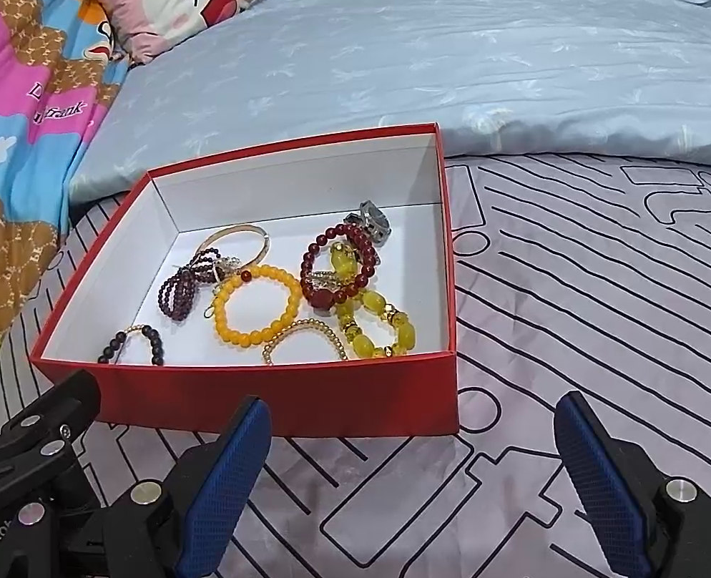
The camera sees the surface at (x=451, y=356) at a depth of 15cm.
The scene depth at the surface at (x=250, y=54) is 58cm.
As the crow flies, the surface at (x=361, y=47) to the surface at (x=176, y=565) is 57cm.
The z-distance from the camera to the surface at (x=502, y=526) is 16cm.
